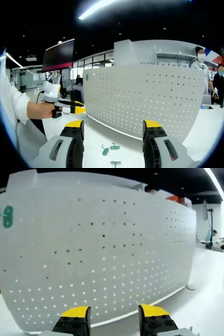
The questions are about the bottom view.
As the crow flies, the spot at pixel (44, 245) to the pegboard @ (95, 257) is 11 cm.
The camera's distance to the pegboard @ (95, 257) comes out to 24 cm.
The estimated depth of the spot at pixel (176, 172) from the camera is 225 cm.
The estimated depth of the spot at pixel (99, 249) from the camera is 24 cm.
